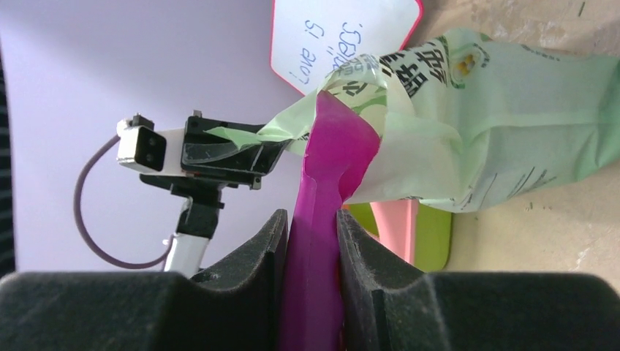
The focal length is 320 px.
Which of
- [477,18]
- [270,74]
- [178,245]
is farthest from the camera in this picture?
[270,74]

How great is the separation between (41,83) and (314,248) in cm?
101.4

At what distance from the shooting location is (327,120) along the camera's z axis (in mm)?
187

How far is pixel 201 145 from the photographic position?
0.35m

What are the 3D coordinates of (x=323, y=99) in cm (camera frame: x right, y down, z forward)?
(0.5, -5.3, 20.6)

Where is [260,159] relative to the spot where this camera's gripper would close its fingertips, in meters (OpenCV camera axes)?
(-0.062, -0.040, 0.217)

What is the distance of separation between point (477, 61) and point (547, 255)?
21.1cm

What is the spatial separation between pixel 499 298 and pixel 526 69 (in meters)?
0.24

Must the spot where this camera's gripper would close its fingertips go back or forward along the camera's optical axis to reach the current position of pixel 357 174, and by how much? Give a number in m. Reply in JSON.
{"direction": "forward", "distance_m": 0.030}

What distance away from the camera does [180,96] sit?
868mm

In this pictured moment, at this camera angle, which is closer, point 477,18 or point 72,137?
point 477,18

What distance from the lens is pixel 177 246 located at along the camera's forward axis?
50.4cm

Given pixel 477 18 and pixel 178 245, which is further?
pixel 178 245

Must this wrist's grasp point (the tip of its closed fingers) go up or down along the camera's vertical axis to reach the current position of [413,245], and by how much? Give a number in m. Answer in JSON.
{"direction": "down", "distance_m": 0.070}

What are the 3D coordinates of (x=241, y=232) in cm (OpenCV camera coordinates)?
(-22.5, 15.5, 96.2)

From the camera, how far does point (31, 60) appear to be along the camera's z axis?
31.01 inches

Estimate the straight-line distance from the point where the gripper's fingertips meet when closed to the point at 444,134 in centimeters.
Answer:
12.0

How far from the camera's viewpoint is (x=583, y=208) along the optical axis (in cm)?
27.6

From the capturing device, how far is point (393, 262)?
8.3 centimetres

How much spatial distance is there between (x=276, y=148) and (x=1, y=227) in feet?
9.42

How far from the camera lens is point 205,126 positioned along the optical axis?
1.154 feet

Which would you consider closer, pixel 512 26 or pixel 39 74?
pixel 512 26

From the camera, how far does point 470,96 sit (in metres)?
0.23

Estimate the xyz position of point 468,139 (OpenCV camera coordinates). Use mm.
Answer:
(107, -29, 222)

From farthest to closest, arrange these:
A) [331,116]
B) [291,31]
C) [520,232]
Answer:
1. [291,31]
2. [520,232]
3. [331,116]

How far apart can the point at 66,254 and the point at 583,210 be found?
1.12 meters

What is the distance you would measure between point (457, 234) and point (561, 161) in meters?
0.24
